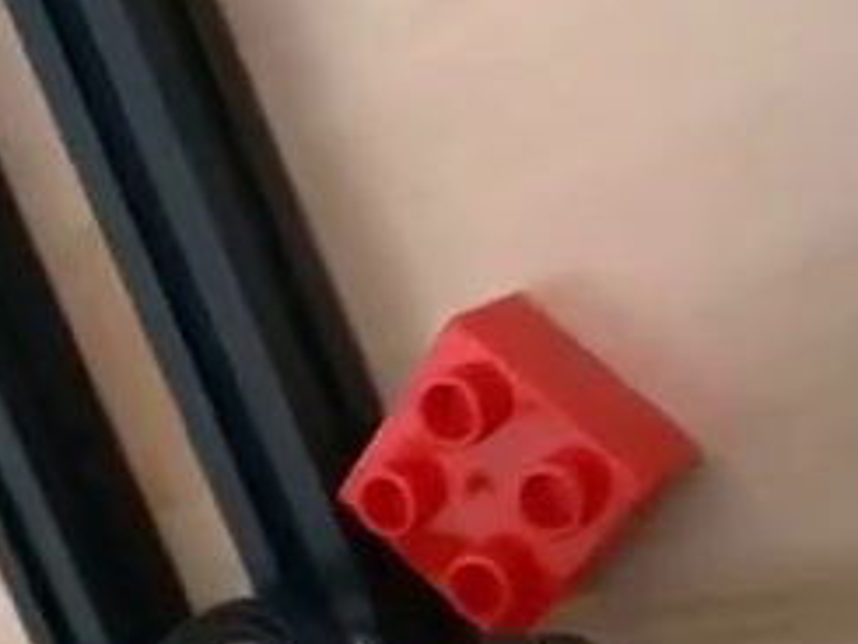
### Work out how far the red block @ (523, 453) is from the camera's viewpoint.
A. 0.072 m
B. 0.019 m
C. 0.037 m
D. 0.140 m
D. 0.140 m

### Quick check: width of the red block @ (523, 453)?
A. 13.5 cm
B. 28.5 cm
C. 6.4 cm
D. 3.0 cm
D. 3.0 cm

